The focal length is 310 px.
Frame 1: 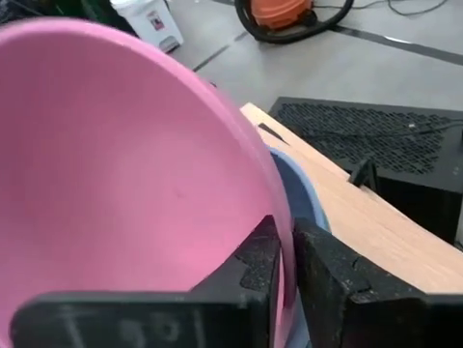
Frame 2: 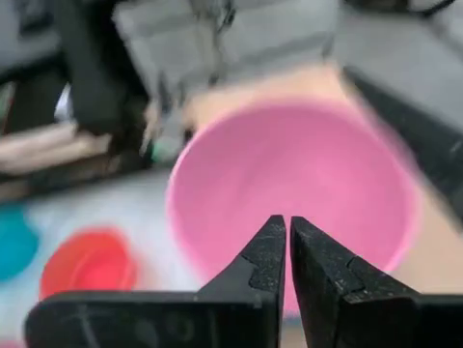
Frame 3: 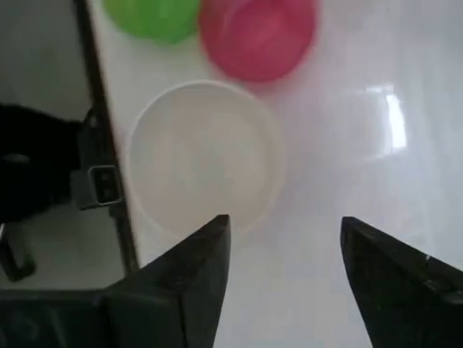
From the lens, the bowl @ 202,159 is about 34 centimetres away.
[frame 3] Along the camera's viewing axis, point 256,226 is 35 centimetres out.
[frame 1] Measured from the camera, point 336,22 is 228 centimetres away.
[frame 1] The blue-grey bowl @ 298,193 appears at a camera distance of 18 centimetres.
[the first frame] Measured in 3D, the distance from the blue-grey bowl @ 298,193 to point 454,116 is 74 centimetres.
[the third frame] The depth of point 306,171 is 34 centimetres.
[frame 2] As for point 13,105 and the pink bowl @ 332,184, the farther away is point 13,105.
